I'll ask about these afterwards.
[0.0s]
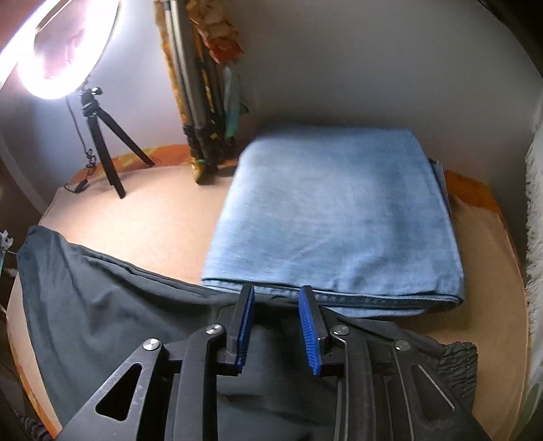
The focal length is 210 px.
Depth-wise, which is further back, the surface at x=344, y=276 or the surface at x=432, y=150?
The surface at x=432, y=150.
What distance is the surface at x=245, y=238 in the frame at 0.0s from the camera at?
Roughly 17.3 centimetres.
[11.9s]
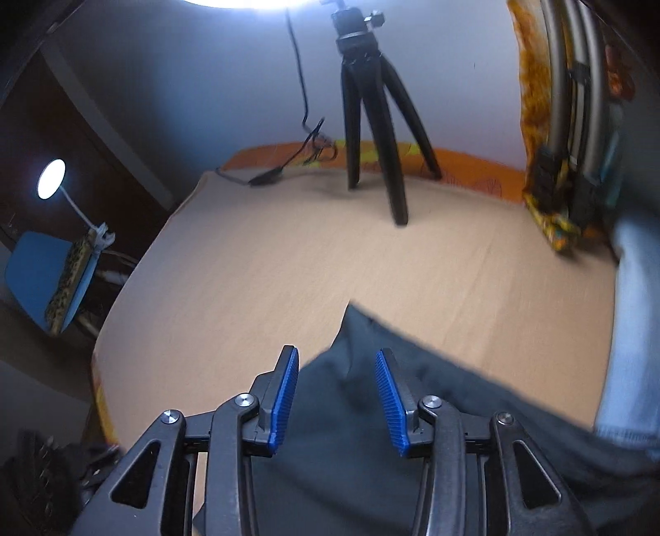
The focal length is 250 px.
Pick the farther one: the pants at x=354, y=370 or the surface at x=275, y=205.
The surface at x=275, y=205.
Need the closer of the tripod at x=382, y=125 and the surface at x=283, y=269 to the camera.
The tripod at x=382, y=125.
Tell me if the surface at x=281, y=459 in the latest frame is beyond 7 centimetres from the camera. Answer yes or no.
Yes.
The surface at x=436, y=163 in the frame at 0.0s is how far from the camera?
Roughly 20.3 centimetres.
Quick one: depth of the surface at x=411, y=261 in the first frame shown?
Roughly 14.1 centimetres.
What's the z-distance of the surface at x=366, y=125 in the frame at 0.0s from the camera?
Roughly 26.9 centimetres.
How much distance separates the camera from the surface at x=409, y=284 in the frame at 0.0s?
Roughly 12.8 centimetres.
